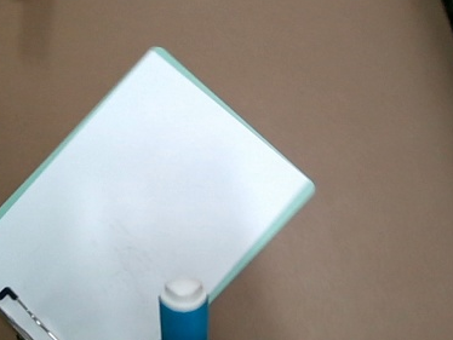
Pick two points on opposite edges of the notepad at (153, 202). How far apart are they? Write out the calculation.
True size ≈ 30.5 cm
Edge pixels: (25, 339), (237, 115)
Size in the image = √((237 − 25)² + (339 − 115)²) = 308 px
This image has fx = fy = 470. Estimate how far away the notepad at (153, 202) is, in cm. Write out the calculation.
Depth = focal length × true size / size in the image = 470 × 30.5 / 308 = 46.5 cm
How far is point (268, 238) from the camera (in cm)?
45.6
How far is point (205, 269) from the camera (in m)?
0.457
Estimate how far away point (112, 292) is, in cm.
46.1
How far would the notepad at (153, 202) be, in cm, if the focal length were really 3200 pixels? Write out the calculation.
Depth = focal length × true size / size in the image = 3200 × 30.5 / 308 = 316.9 cm
